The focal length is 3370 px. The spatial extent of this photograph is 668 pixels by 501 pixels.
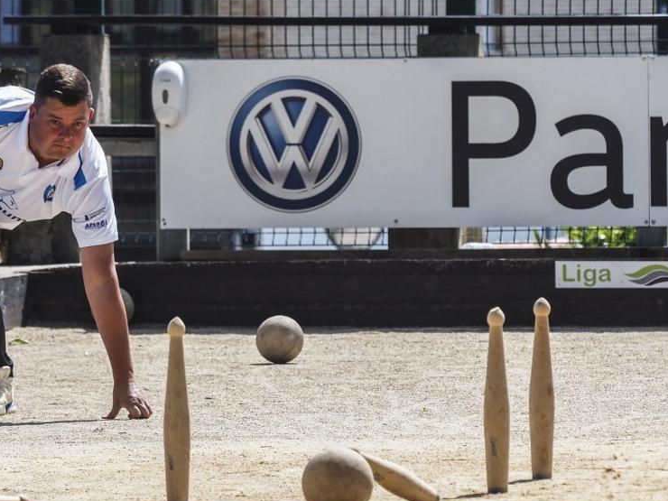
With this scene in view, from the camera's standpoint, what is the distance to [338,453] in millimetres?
11114

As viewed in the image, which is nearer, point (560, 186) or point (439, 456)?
point (439, 456)

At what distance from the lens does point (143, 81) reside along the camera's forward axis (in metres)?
33.1

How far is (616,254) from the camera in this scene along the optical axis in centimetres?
2665

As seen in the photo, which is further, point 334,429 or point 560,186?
point 560,186

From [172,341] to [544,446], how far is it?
1.86 m

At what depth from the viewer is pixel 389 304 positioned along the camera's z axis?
26.1 m

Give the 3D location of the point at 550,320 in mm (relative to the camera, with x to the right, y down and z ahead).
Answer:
(1649, 530, 25702)

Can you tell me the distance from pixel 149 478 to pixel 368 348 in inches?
403

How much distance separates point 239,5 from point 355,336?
14558 millimetres

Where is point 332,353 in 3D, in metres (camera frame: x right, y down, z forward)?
(-0.01, 0.70, 22.78)

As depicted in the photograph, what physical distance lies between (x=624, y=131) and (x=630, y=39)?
2365 millimetres

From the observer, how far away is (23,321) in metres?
26.2

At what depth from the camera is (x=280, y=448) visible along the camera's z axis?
580 inches

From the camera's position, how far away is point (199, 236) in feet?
90.9

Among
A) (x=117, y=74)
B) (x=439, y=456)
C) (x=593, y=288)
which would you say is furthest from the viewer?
(x=117, y=74)

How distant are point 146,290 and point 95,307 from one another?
9.77 metres

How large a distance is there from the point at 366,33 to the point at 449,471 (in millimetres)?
14767

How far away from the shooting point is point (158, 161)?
1039 inches

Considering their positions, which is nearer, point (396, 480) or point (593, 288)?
point (396, 480)

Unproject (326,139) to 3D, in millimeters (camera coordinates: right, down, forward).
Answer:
(-59, -860, 26085)

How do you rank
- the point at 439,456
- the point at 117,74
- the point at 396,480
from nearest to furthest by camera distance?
the point at 396,480 → the point at 439,456 → the point at 117,74

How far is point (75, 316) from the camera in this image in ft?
86.9
